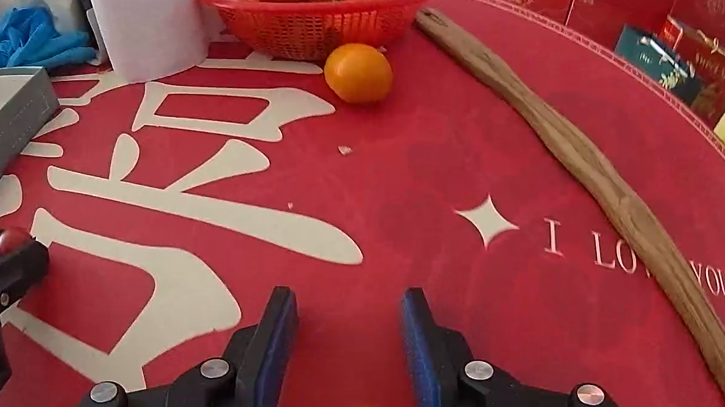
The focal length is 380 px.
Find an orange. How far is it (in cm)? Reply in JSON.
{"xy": [356, 70], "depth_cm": 18.2}
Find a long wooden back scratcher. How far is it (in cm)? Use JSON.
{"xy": [650, 249], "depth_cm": 13.6}
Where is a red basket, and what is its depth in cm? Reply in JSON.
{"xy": [301, 31], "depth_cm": 20.1}
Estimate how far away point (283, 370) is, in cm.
9.2
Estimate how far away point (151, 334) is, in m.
0.119
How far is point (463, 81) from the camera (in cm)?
22.6
